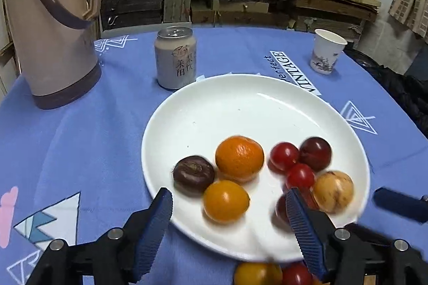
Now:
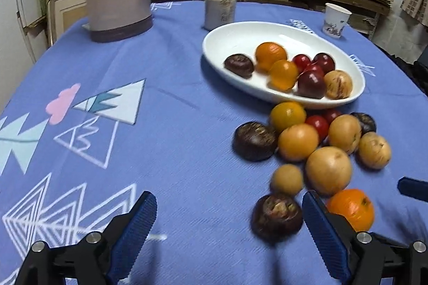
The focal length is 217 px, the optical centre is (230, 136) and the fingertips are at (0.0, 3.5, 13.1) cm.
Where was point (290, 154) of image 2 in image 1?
out of view
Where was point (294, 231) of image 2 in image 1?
out of view
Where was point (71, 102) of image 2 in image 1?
[12, 218]
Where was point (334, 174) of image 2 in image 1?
out of view
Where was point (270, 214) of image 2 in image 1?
out of view
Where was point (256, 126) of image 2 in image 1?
out of view
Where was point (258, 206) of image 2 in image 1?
out of view
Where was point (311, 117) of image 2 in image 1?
[289, 271]
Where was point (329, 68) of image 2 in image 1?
[322, 163]
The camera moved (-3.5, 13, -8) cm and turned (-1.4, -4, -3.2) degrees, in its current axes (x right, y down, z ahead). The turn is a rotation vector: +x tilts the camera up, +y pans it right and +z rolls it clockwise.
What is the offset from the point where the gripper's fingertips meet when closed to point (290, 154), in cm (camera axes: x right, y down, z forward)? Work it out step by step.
Same point in image 1: out of view, so can't triangulate
Estimated depth ≈ 19.6 cm
Right of the camera ≈ 5.6 cm
Down from the camera ≈ 1.8 cm
Offset = (right, down, depth) - fingertips = (5.6, 1.8, 19.6) - (0.0, 3.5, 13.1) = (5.6, -1.7, 6.5) cm
Would closing now pinch that exact spot? no
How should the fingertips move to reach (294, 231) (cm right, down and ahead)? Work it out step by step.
Same point in image 1: out of view, so can't triangulate
Estimated depth ≈ 14.8 cm
Right of the camera ≈ 4.9 cm
Down from the camera ≈ 7.2 cm
Offset = (right, down, depth) - fingertips = (4.9, 7.2, 14.8) - (0.0, 3.5, 13.1) = (4.9, 3.7, 1.7) cm
Would closing now pinch that exact spot? no
